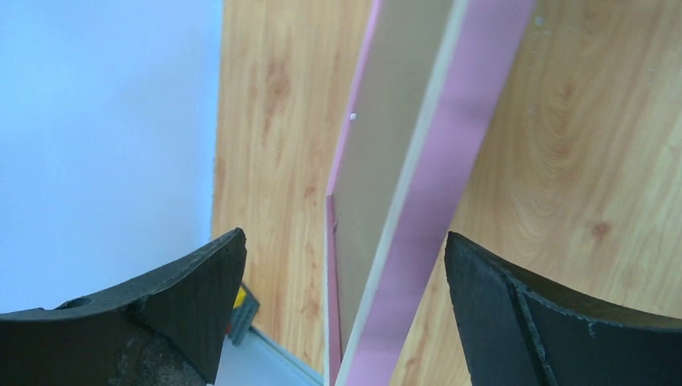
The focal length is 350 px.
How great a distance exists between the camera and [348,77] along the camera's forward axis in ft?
1.466

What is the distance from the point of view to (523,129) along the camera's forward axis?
33.6 cm

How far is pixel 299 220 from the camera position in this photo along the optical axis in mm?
536

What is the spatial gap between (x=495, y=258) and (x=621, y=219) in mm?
269

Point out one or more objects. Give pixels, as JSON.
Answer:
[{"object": "beige panel", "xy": [386, 121]}]

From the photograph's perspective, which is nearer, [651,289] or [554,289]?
[554,289]

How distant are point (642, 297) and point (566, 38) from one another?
23.7 centimetres

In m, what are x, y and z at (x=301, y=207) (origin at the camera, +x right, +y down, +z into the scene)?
(-0.070, 0.016, 0.529)

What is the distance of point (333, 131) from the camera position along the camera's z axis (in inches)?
18.67

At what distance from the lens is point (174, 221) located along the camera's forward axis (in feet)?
2.116

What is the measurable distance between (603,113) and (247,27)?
0.496 m

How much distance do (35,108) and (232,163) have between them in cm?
26.9

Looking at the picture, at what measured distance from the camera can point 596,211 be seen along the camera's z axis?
0.309 metres

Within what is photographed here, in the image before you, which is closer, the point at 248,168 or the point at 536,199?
the point at 536,199

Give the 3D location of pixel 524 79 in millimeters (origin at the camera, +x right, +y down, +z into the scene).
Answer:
(169, -112, 329)

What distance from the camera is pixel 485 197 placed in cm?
36.6

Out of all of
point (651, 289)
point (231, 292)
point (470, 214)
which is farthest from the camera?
point (470, 214)

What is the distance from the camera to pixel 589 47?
29.7 cm
